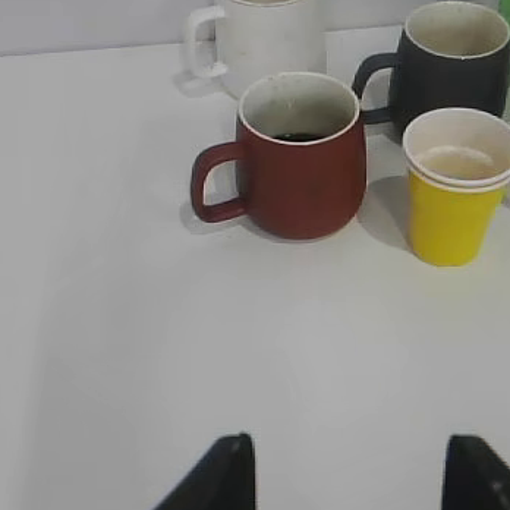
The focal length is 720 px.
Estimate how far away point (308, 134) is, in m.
0.507
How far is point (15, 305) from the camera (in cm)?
44.7
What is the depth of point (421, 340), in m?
0.434
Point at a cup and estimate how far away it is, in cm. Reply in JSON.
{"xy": [267, 12], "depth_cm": 53.7}
